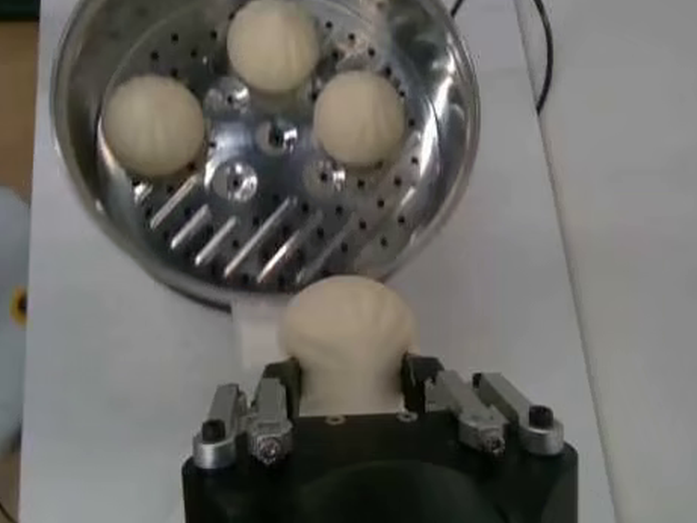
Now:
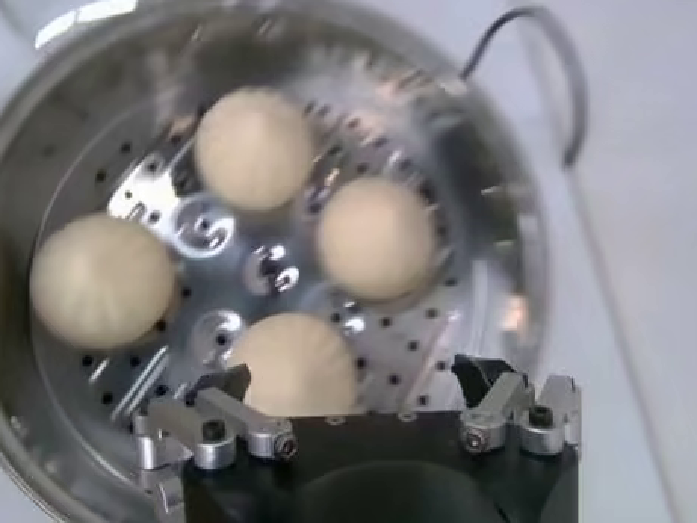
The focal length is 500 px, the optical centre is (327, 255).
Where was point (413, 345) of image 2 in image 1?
[381, 202]
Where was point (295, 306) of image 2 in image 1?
[293, 165]
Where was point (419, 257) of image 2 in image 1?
[389, 134]
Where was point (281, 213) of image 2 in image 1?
[289, 97]
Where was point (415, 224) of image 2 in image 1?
[388, 107]
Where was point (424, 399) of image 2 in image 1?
[384, 241]
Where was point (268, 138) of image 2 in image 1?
[282, 28]
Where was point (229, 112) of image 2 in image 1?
[254, 10]
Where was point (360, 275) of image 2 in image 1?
[344, 144]
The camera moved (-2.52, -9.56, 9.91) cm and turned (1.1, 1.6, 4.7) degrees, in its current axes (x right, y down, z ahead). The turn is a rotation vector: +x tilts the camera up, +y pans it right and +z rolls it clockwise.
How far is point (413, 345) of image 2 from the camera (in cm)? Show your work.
In image 1: (381, 202)
Lens distortion: small
Without the rotation = (381, 202) rotated by (-1.1, -1.6, -4.7) degrees = (363, 208)
Disparity in y = 208 − 345 = -137 px
Pixels from centre = 208 − 255 = -47 px
Depth = (focal length × move down − pixels from centre × move ahead) / disparity = (500 × (-9.56) − (-47) × 9.91) / (-137) = (-4780 − (-465.77)) / (-137) = -4314.23 / (-137) = 31.5 cm
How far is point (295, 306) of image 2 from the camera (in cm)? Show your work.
In image 1: (293, 165)
Lens distortion: small
Without the rotation = (293, 165) rotated by (-1.1, -1.6, -4.7) degrees = (272, 178)
Disparity in y = 178 − 306 = -128 px
Pixels from centre = 178 − 255 = -77 px
Depth = (focal length × move down − pixels from centre × move ahead) / disparity = (500 × (-9.56) − (-77) × 9.91) / (-128) = (-4780 − (-763.07)) / (-128) = -4016.93 / (-128) = 31.4 cm
